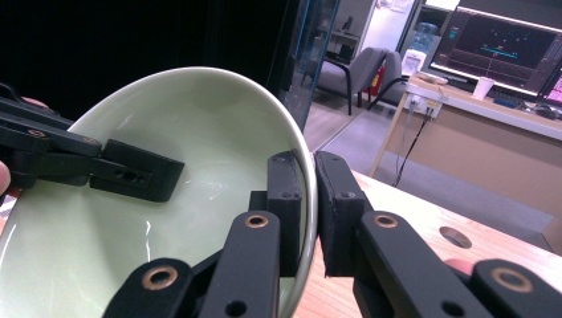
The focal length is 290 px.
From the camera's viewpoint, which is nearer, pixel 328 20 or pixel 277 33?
pixel 277 33

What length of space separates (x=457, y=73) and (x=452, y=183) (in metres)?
0.94

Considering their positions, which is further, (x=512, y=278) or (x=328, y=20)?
(x=328, y=20)

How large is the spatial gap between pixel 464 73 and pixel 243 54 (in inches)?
52.04

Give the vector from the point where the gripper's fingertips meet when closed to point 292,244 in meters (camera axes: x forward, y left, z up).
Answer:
(-0.038, 0.006, -0.016)

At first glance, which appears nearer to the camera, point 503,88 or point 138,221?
point 138,221

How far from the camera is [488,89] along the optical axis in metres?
1.49

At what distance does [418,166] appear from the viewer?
2423 millimetres

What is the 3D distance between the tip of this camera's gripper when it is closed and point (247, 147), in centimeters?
3.5

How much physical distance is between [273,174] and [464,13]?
2029mm

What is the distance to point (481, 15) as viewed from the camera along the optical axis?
62.52 inches

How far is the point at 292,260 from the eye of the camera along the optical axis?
0.07 m

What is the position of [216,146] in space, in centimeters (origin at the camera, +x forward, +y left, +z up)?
(14.0, 3.1, 0.6)

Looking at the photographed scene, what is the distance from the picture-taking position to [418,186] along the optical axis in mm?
2099

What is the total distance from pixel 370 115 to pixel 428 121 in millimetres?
1991

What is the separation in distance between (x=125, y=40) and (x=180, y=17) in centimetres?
29.1

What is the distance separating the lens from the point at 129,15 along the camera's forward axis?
111.7 centimetres

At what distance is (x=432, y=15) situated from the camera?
422.9 cm

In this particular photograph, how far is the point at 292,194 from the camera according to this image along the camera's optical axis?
75 millimetres

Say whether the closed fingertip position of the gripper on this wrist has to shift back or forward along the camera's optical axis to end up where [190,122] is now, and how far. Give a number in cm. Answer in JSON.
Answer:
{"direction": "forward", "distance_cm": 2.1}

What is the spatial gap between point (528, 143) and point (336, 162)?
166.1 cm

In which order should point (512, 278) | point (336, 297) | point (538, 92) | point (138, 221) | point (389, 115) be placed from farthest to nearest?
point (389, 115)
point (538, 92)
point (336, 297)
point (138, 221)
point (512, 278)

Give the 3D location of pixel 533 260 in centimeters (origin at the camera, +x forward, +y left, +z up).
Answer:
(45.1, -39.9, -16.0)

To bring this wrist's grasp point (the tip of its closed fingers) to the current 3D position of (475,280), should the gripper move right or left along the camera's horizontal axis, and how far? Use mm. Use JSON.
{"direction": "right", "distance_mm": 28}

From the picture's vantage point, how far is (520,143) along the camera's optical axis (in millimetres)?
1329

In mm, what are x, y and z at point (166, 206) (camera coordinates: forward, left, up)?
(152, 60, -25)

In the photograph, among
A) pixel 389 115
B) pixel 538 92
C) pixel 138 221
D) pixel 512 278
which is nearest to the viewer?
pixel 512 278
